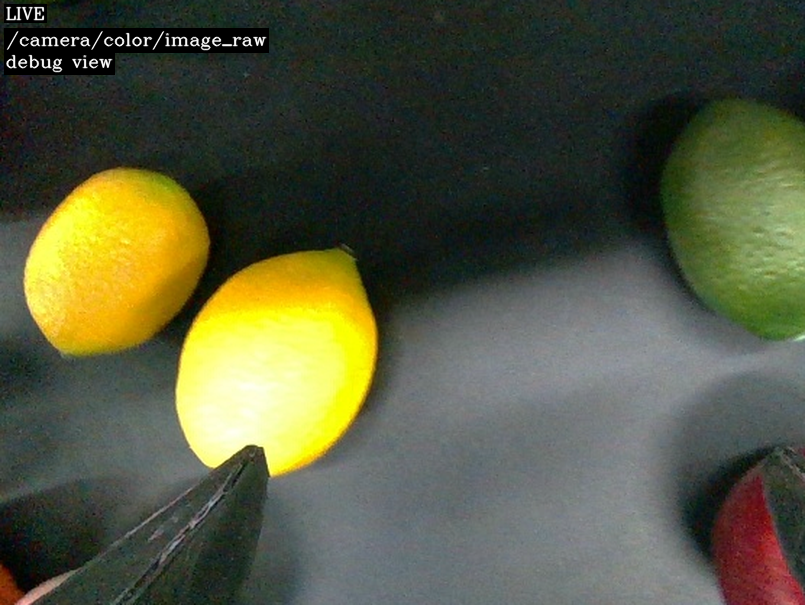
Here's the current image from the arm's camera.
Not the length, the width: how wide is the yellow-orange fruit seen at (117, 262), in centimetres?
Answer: 7.3
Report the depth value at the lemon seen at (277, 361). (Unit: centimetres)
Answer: 18.5
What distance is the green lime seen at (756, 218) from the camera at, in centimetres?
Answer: 18.2
